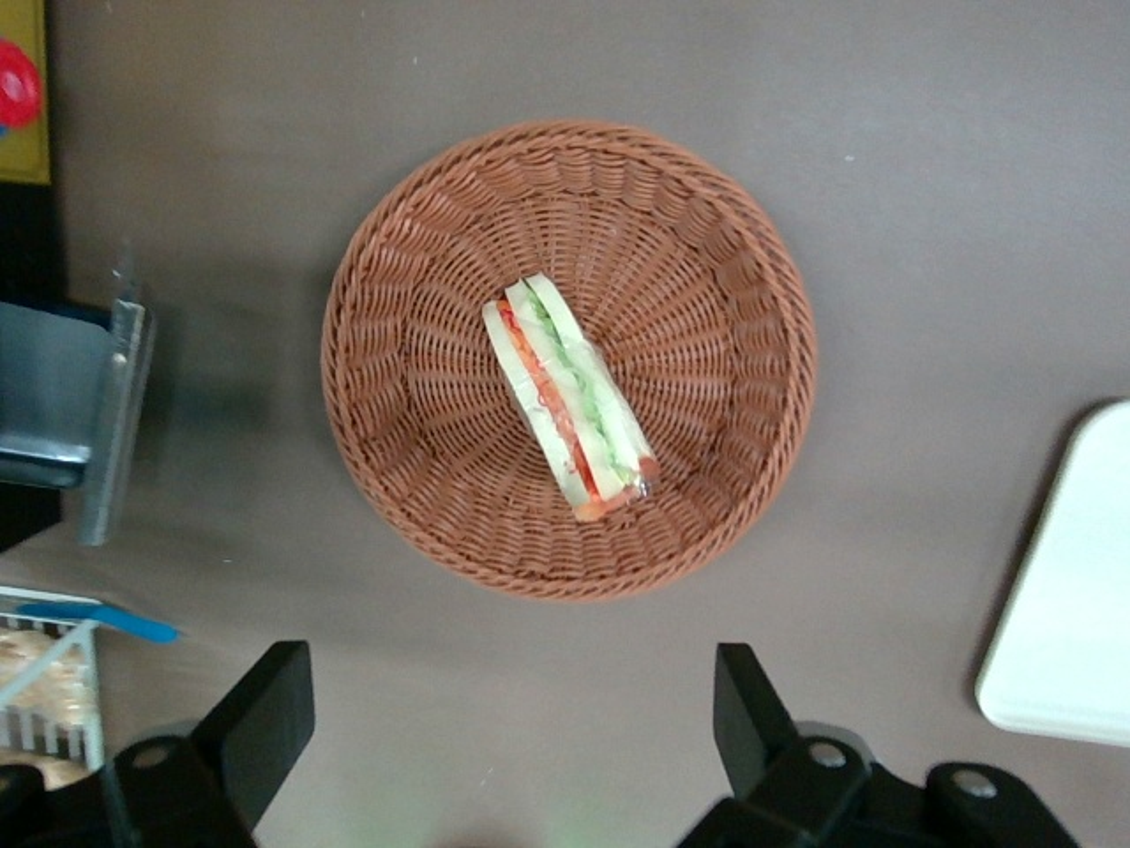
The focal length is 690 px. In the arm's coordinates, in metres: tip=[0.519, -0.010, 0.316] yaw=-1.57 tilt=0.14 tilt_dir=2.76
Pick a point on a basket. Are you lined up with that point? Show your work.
Basket: at (380, 267)
Going straight down, the gripper lands at: (565, 412)
Error right in the picture ≈ -0.111 m
Error up in the picture ≈ 0.075 m
Picture right, in the arm's axes = (cos(yaw), sin(yaw)) = (cos(-1.57), sin(-1.57)) = (0.001, -1.000)
Picture up, in the arm's axes = (-sin(yaw), cos(yaw)) = (1.000, 0.001)
Move = error right * picture right + error up * picture up = -0.111 * (0.001, -1.000) + 0.075 * (1.000, 0.001) = (0.075, 0.111) m
Target = tip + move = (0.519, -0.010) + (0.075, 0.111) = (0.594, 0.101) m
Distance to move = sqrt(0.075^2 + 0.111^2) = 0.134 m
Lined up (within 0.02 m)? 0.134 >= 0.02, so no
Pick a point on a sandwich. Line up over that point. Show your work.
Sandwich: at (569, 396)
Going straight down, the gripper lands at: (565, 412)
Error right in the picture ≈ 0.002 m
Error up in the picture ≈ 0.007 m
Picture right, in the arm's axes = (cos(yaw), sin(yaw)) = (cos(-1.57), sin(-1.57)) = (0.001, -1.000)
Picture up, in the arm's axes = (-sin(yaw), cos(yaw)) = (1.000, 0.001)
Move = error right * picture right + error up * picture up = 0.002 * (0.001, -1.000) + 0.007 * (1.000, 0.001) = (0.007, -0.002) m
Target = tip + move = (0.519, -0.010) + (0.007, -0.002) = (0.526, -0.012) m
Distance to move = sqrt(0.007^2 + (-0.002)^2) = 0.007 m
Already lined up (within 0.02 m)? 0.007 < 0.02, so yes
